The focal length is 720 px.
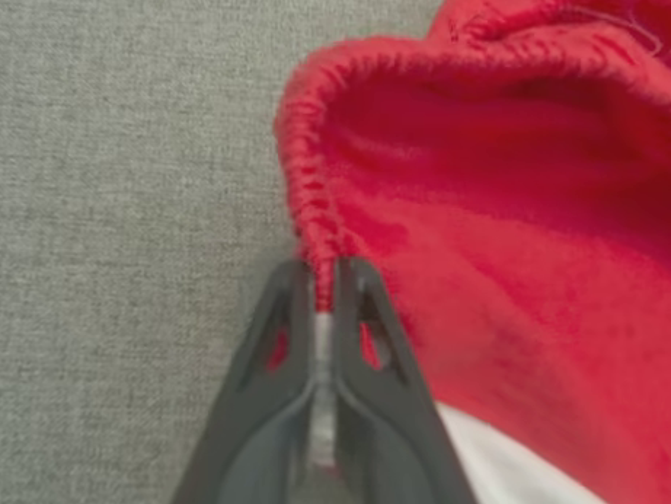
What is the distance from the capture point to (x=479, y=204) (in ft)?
0.537

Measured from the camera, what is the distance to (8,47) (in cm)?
18.0

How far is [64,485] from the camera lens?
0.135 m

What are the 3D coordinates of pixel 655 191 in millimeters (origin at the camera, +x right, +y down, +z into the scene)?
(73, -14, 165)

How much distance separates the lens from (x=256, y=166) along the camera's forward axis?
6.84 inches

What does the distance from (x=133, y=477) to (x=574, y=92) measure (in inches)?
4.69

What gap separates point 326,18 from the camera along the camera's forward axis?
20.3 centimetres

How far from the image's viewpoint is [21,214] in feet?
0.520

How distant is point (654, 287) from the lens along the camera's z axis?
0.542ft

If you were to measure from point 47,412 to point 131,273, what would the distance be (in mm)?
34

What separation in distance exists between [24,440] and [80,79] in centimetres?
9.2

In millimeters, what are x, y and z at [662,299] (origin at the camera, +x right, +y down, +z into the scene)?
(74, 11, 165)

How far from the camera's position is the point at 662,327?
6.40 inches

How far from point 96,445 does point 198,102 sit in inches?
3.48

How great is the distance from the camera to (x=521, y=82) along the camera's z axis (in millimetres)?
145

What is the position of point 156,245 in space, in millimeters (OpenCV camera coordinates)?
(-41, -2, 161)

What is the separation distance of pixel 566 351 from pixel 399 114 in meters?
0.062
